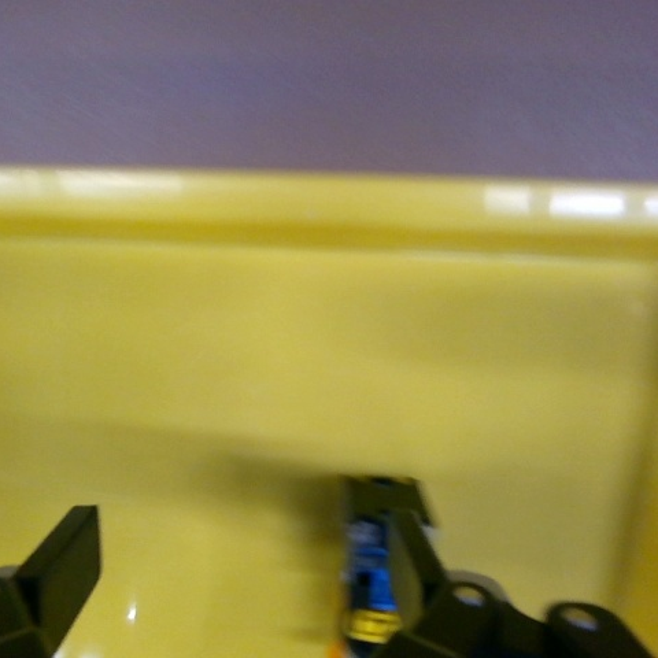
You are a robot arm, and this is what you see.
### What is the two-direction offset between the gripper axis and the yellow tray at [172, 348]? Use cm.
left 3.1; up 4.8

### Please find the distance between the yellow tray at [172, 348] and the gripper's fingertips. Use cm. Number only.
7.4

